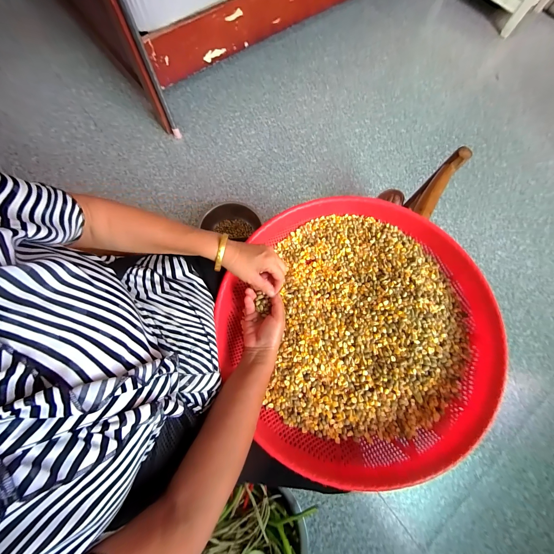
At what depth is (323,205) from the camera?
1.527ft

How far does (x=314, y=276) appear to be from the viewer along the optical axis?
471mm

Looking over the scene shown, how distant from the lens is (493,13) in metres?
1.142

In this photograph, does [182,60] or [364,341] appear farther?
[182,60]

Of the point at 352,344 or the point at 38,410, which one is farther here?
the point at 352,344

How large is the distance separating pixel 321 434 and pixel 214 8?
47.75 inches

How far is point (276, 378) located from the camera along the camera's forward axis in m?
0.424

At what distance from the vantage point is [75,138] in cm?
91.9

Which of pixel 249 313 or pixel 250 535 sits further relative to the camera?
pixel 250 535

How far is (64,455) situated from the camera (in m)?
0.167

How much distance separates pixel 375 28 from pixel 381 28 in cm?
3.1

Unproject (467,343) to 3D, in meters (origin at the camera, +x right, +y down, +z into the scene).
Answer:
(0.336, 0.117, 0.416)

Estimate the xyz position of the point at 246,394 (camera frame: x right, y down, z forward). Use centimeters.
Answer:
(-4.3, 16.6, 33.4)

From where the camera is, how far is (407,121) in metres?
1.019

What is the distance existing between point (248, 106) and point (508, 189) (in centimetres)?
112.0

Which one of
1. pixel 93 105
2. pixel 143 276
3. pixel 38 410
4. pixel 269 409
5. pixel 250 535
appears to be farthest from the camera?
pixel 93 105

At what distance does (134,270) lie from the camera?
13.95 inches

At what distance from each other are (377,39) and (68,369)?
1.650 m

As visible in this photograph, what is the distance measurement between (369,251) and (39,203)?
1.584 ft

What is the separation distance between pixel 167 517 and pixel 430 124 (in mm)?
1413

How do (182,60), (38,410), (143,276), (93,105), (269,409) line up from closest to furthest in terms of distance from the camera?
(38,410)
(143,276)
(269,409)
(182,60)
(93,105)

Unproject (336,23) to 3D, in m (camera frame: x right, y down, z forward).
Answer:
(0.285, -1.208, 1.124)

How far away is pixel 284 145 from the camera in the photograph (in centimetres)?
98.2
